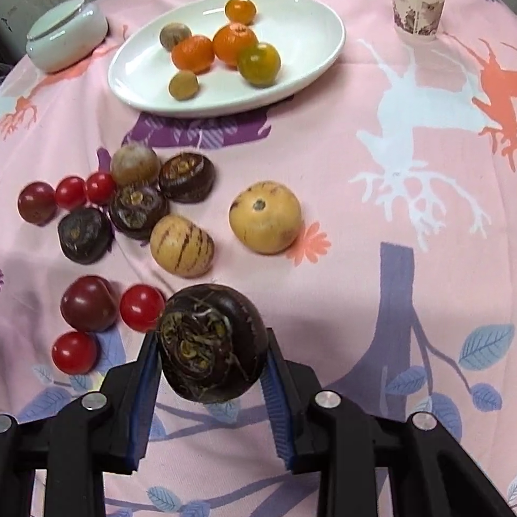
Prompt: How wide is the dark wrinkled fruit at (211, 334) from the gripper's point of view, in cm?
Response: around 3.6 cm

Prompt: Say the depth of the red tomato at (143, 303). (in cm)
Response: around 20.0 cm

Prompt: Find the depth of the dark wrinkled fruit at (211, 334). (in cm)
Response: around 9.9 cm

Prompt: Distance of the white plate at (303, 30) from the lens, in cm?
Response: around 29.7 cm

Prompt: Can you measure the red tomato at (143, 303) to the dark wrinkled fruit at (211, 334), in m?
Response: around 0.109 m

